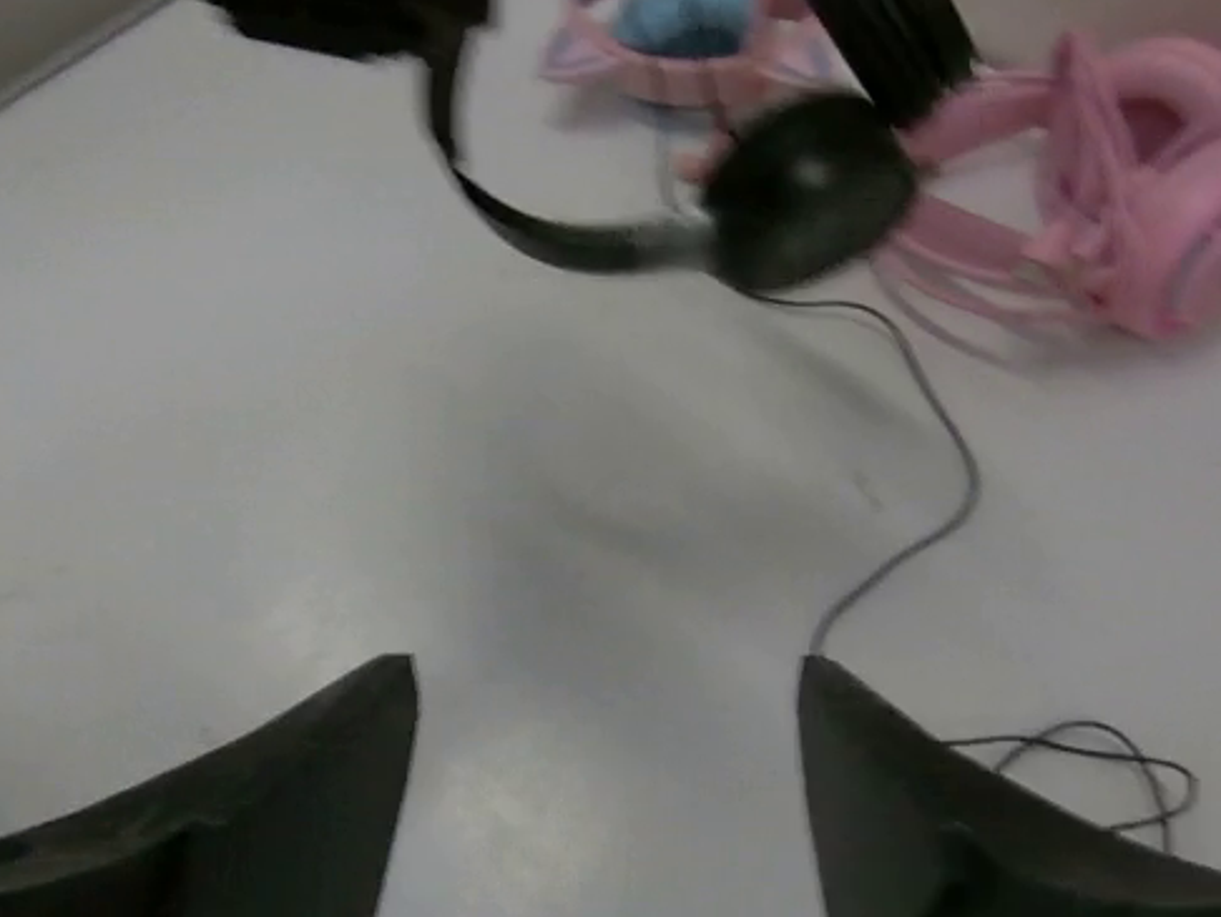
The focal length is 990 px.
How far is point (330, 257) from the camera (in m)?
0.558
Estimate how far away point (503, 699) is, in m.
0.457
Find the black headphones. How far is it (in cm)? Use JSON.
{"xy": [815, 182], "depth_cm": 29.3}
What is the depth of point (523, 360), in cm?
53.3
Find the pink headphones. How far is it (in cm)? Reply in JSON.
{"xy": [1161, 189], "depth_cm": 48.0}
